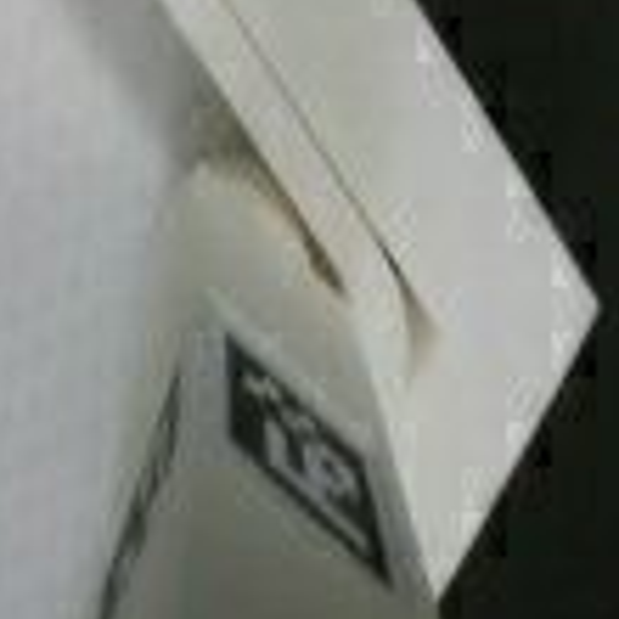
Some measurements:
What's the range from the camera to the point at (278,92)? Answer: 0.149m
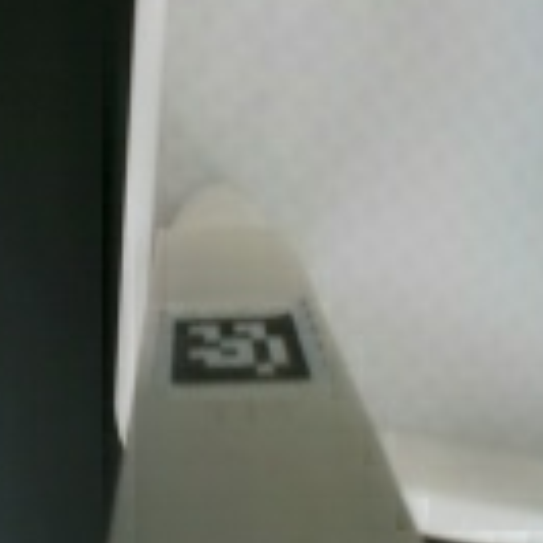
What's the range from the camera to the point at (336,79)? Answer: 0.183m
